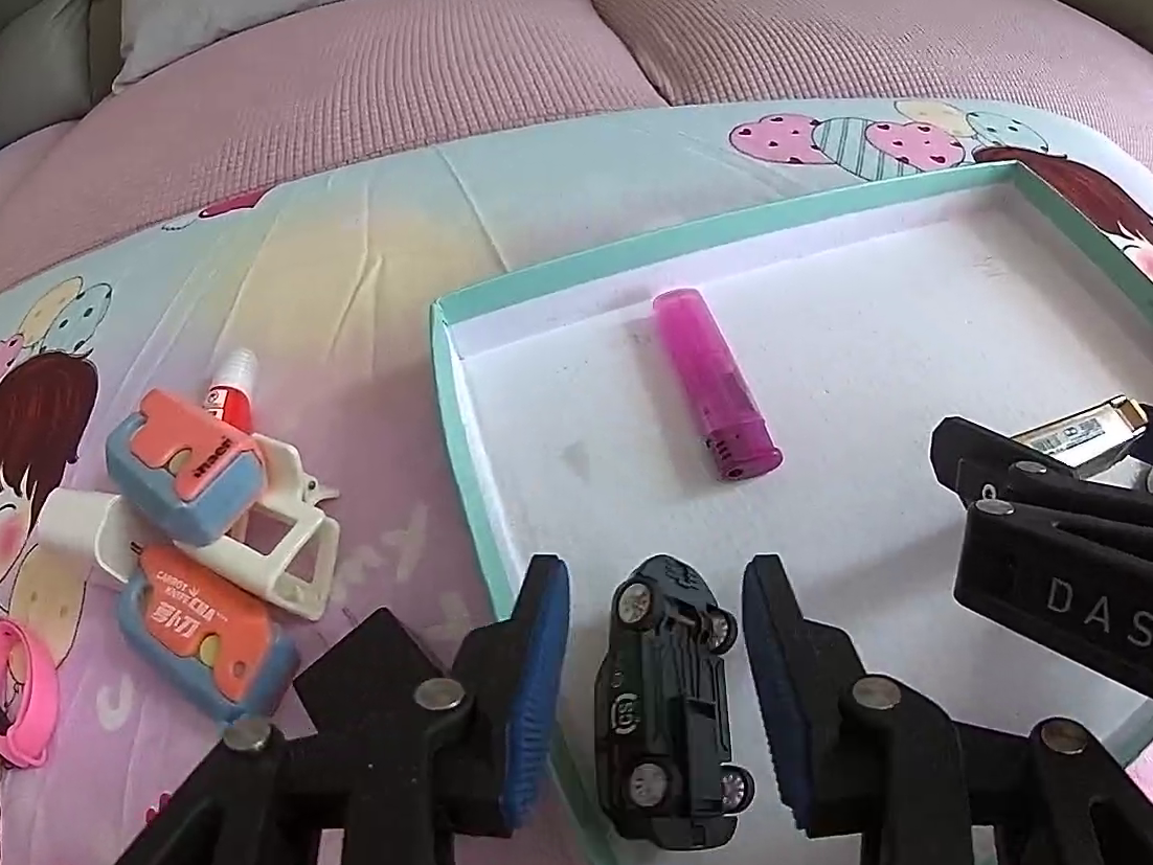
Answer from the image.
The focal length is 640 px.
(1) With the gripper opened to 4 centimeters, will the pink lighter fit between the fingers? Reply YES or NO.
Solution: YES
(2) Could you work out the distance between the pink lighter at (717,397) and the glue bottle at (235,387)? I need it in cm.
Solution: Roughly 18.5 centimeters.
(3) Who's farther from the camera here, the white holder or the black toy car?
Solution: It's the white holder.
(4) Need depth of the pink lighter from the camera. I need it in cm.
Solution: It's roughly 21.0 centimeters from the lens.
